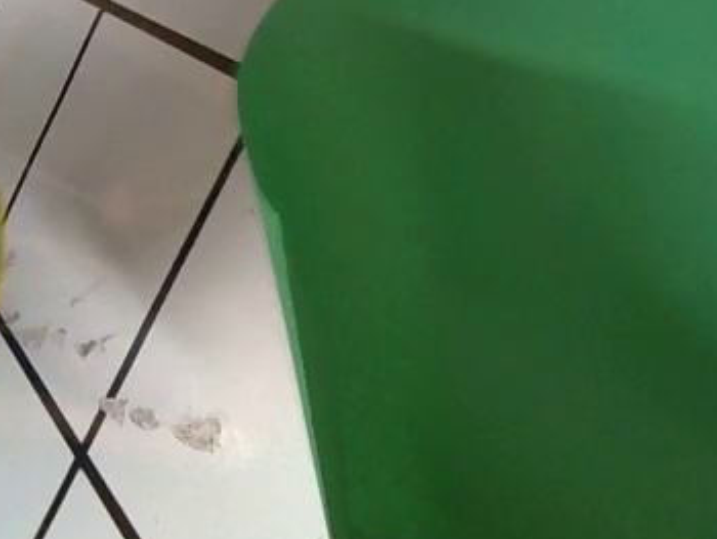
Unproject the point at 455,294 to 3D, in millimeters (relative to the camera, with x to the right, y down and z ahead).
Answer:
(16, 4, 133)

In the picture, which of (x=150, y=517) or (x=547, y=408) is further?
(x=150, y=517)

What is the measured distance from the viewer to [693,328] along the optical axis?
0.349 ft

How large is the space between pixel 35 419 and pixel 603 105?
168mm

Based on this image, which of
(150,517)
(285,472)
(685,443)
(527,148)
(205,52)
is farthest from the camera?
(205,52)

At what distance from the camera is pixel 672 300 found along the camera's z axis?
0.357 ft

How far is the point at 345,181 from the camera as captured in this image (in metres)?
0.158

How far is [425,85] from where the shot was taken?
0.149 m

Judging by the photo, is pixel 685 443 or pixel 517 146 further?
pixel 517 146

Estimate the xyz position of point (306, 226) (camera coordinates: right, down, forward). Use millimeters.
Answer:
(-11, -9, 163)

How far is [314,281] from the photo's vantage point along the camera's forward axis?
0.158m

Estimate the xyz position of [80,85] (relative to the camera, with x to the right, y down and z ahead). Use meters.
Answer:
(-0.086, -0.057, 0.251)

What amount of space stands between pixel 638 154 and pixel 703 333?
0.028 meters

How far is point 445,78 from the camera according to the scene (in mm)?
145

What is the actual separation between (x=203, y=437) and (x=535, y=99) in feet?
0.310

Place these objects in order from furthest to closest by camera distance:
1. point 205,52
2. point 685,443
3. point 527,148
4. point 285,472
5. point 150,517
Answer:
point 205,52, point 150,517, point 285,472, point 527,148, point 685,443

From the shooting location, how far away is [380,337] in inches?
5.63

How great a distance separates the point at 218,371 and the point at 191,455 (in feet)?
0.061

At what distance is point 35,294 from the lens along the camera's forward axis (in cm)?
23.4

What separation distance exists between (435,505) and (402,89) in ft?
0.247

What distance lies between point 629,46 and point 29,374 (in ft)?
0.589

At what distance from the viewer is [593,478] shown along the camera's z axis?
110 mm

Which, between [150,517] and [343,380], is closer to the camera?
[343,380]
